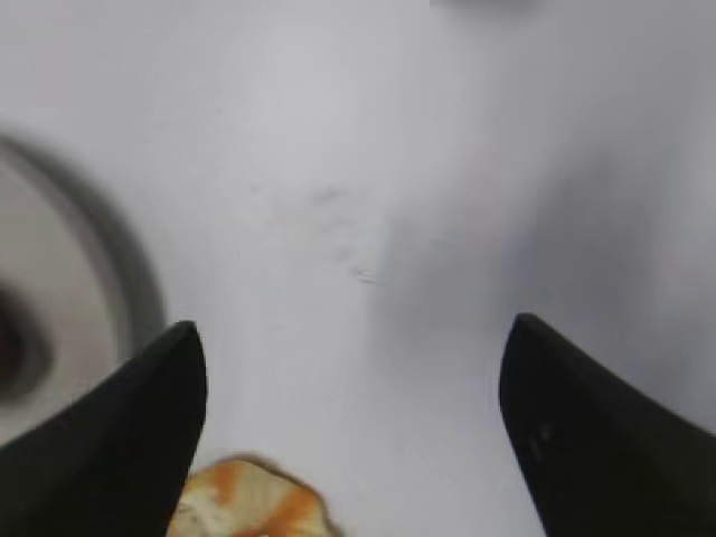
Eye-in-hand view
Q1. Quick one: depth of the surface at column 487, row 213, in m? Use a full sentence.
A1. From the viewpoint of this photo, the surface at column 487, row 213 is 0.235 m away.

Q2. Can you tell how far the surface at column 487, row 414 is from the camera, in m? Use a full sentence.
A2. Seen from the camera, the surface at column 487, row 414 lies at a depth of 0.258 m.

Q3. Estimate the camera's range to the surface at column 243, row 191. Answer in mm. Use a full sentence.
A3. The distance between the lens and the surface at column 243, row 191 is 246 mm.

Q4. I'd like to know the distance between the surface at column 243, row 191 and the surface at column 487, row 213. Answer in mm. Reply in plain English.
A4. Straight-line distance, the surface at column 243, row 191 to the surface at column 487, row 213: 108 mm.

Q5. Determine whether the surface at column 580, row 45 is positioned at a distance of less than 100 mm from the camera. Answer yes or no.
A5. No

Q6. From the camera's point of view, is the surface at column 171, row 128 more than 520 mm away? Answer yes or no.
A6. No

